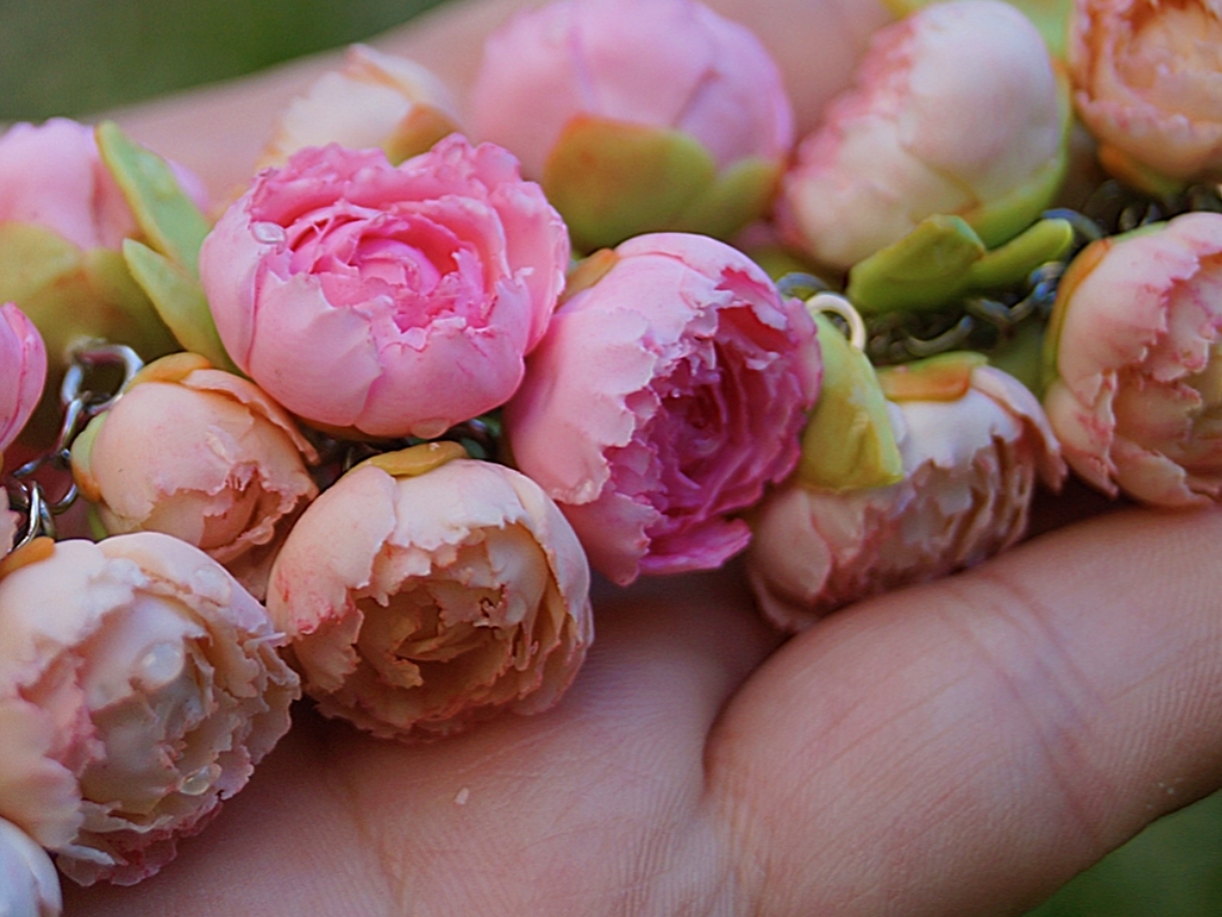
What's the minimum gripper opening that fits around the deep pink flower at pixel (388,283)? approximately 0.016 m
